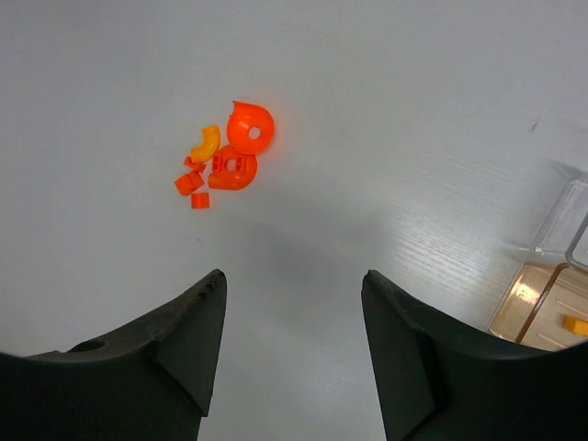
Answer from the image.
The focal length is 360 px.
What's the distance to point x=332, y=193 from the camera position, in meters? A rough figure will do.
0.34 m.
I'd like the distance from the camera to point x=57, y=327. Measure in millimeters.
398 mm.
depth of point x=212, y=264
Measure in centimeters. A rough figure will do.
36 cm.
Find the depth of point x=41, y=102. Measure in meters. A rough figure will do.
0.41 m.
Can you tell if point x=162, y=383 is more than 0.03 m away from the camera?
Yes.
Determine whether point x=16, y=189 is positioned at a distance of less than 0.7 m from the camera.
Yes.
